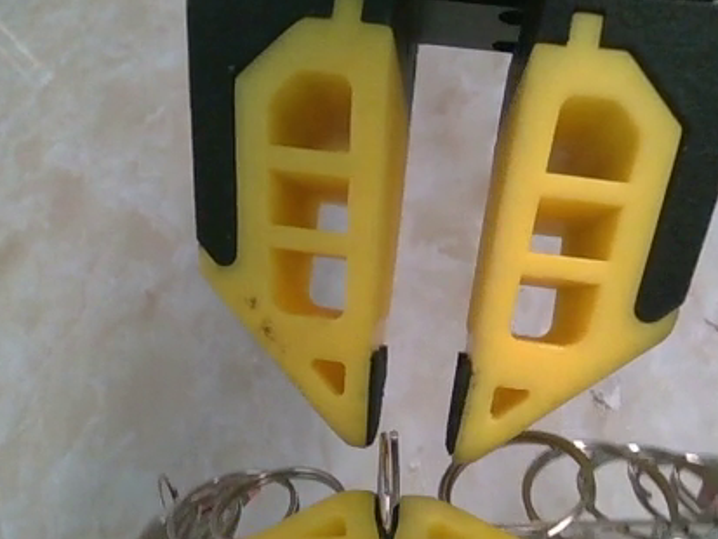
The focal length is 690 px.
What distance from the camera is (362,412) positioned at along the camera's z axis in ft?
0.33

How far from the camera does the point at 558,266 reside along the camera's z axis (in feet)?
0.29

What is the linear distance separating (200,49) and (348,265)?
34 millimetres

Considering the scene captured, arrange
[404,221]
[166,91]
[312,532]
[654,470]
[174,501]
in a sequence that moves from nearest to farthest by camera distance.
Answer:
[312,532] < [654,470] < [174,501] < [404,221] < [166,91]

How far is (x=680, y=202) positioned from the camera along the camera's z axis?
0.280ft

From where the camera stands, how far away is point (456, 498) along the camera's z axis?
0.32 metres

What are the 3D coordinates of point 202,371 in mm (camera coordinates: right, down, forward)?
(-88, 57, 387)

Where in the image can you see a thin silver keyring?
(388, 461)

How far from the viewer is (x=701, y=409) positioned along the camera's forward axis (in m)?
0.30

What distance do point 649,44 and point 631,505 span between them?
0.859ft

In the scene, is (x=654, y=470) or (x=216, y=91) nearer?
(x=216, y=91)

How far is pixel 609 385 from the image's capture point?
1.039ft

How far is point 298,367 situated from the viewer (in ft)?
0.33

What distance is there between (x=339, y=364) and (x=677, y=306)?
48 mm

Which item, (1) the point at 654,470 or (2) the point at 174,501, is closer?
(1) the point at 654,470

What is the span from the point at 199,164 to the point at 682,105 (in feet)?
0.20

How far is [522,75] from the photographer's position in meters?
0.09

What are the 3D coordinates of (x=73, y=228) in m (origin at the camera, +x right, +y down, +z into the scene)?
(-0.191, -0.027, 0.464)
